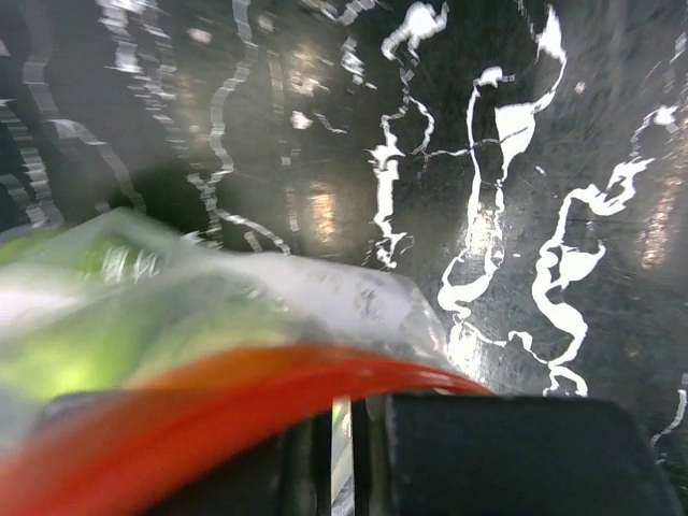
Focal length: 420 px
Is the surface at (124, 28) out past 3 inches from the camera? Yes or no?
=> yes
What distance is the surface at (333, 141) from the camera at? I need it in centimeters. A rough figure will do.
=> It's roughly 17 centimeters from the lens.
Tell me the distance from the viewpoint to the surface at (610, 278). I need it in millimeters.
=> Its depth is about 169 millimeters.
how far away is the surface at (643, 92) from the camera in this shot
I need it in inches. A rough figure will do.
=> Close to 5 inches.
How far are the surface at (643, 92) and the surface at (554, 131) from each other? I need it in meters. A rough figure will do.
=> About 0.03 meters.
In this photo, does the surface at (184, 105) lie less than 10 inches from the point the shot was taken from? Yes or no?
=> yes
